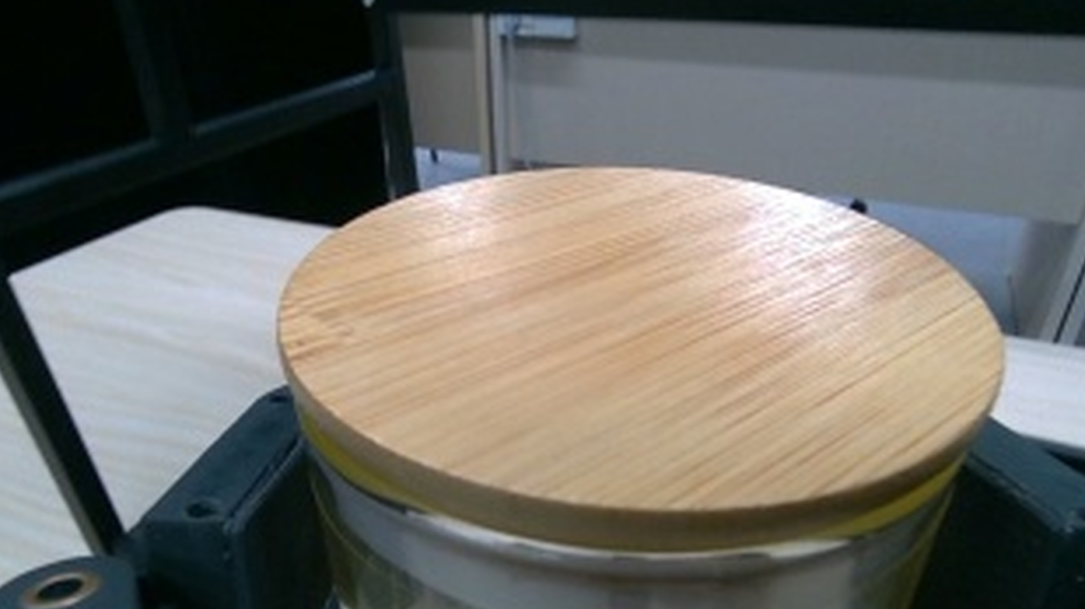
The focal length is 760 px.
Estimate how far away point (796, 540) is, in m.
0.051
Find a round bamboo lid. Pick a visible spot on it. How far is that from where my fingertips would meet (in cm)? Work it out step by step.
Where the fingertips would meet: pixel (591, 415), depth ≈ 11.2 cm
Round bamboo lid: pixel (652, 362), depth ≈ 6.3 cm
Ahead = object depth - fingertip depth = 6.3 - 11.2 = -4.9 cm
Right of the fingertips ≈ 0.1 cm
Down from the fingertips ≈ -0.7 cm
Distance = √(ahead² + right² + down²) = √((-4.9)² + 0.1² + (-0.7)²) = 5.0 cm
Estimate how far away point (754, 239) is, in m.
0.082
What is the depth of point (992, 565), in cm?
7.4
